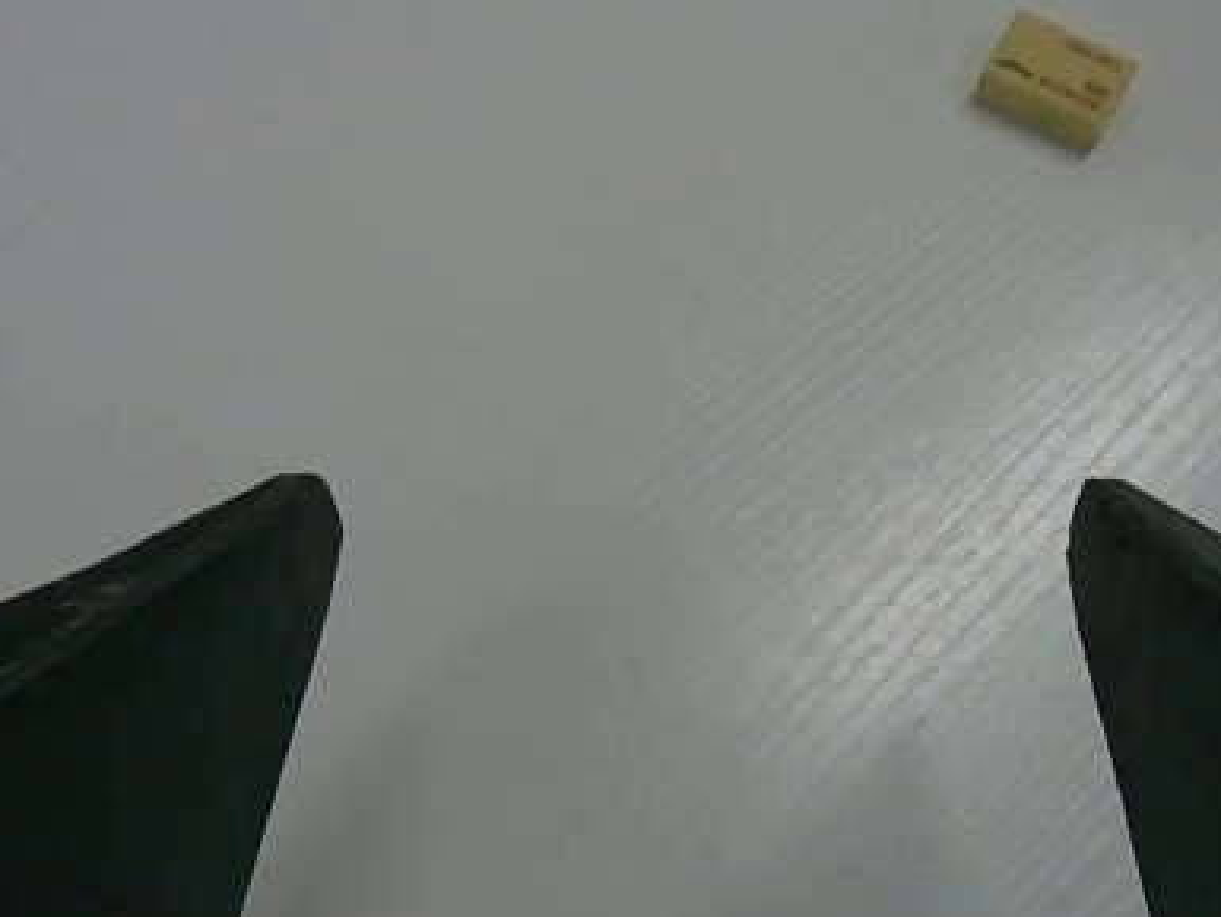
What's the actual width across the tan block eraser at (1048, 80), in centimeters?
Somewhere near 3.1 cm.

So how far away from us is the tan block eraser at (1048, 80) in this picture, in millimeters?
It's 292 mm away.

